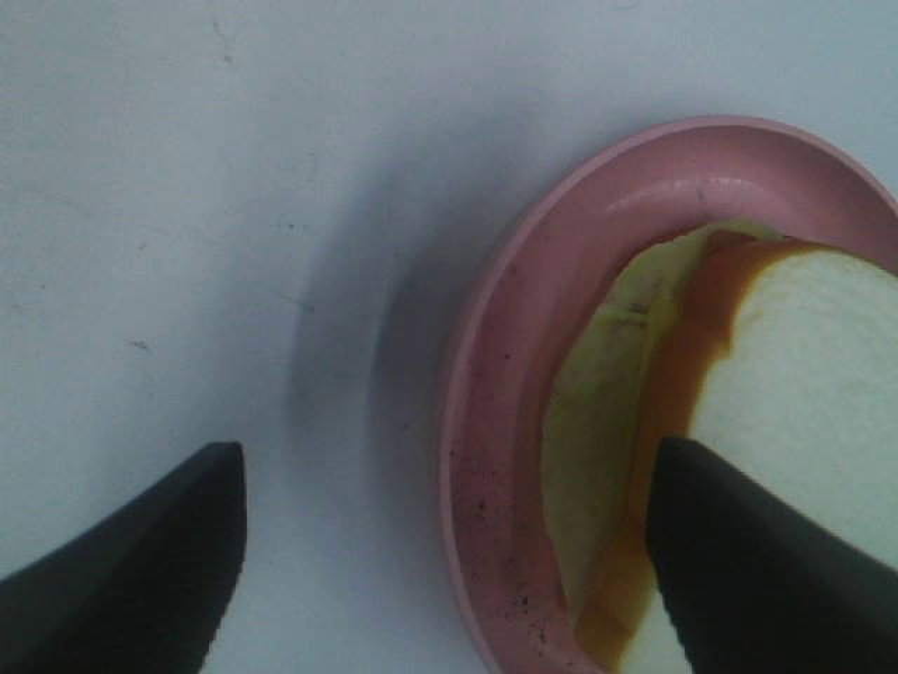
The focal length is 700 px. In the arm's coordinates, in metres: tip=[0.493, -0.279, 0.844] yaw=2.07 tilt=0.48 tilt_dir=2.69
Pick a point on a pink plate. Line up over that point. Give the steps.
Pink plate: pixel (678, 176)
Spot straight below the gripper: (321, 391)
Gap right in the image ≈ 0.111 m
Gap up in the image ≈ 0.065 m
Image right, in the arm's axes = (cos(yaw), sin(yaw)) = (cos(2.07), sin(2.07)) = (-0.479, 0.878)
Image up, in the arm's axes = (-sin(yaw), cos(yaw)) = (-0.878, -0.479)
Move = gap right * image right + gap up * image up = 0.111 * (-0.479, 0.878) + 0.065 * (-0.878, -0.479) = (-0.110, 0.066) m
Target = tip + move = (0.493, -0.279) + (-0.110, 0.066) = (0.383, -0.213) m
Length of the move = sqrt((-0.110)^2 + 0.066^2) = 0.128 m
Lined up before the move (within 0.02 m)? 0.128 >= 0.02, so no
